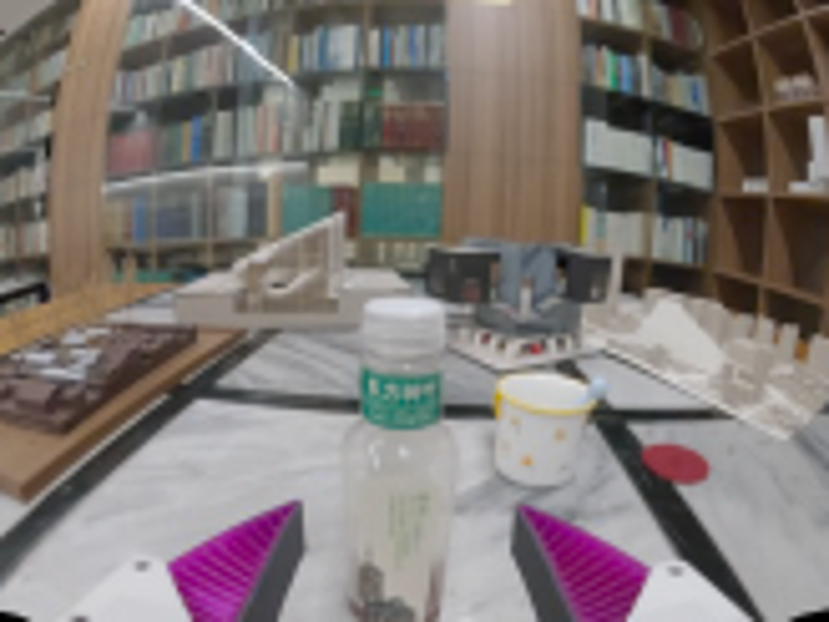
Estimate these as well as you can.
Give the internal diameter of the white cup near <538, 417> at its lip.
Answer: 0.087 meters
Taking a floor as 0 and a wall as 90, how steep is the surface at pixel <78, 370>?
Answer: 5°
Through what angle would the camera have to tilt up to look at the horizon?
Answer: 12°
